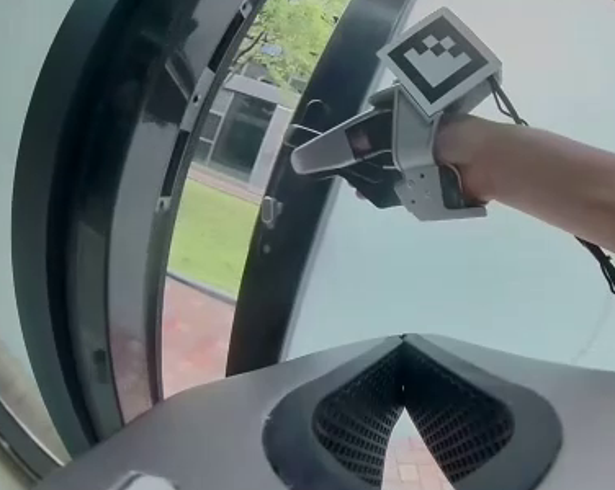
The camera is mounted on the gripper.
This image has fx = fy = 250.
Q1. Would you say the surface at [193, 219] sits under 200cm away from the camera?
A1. Nope.

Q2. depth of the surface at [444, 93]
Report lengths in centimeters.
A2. 11.7cm.

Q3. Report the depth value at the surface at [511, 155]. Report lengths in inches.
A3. 4.4in.

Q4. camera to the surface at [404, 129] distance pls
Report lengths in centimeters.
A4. 13.9cm.

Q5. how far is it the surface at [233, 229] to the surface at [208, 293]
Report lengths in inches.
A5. 65.8in.

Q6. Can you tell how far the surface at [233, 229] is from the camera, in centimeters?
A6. 358.3cm.

